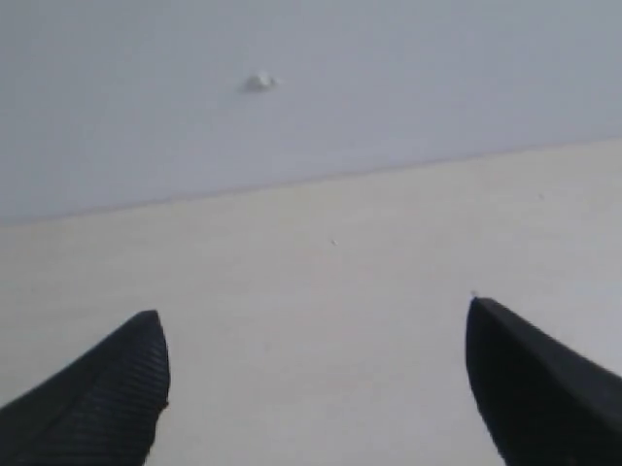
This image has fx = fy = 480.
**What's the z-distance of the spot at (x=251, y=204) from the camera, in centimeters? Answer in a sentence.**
The spot at (x=251, y=204) sits 47.5 centimeters from the camera.

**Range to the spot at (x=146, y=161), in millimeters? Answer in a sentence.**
The camera is separated from the spot at (x=146, y=161) by 399 millimeters.

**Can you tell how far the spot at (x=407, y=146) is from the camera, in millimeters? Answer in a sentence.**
In camera coordinates, the spot at (x=407, y=146) has a depth of 470 millimeters.

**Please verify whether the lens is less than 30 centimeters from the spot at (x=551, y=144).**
no

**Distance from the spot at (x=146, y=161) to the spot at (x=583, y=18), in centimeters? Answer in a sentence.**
The estimated distance from the spot at (x=146, y=161) to the spot at (x=583, y=18) is 37.1 centimeters.

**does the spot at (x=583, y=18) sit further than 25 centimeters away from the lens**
yes

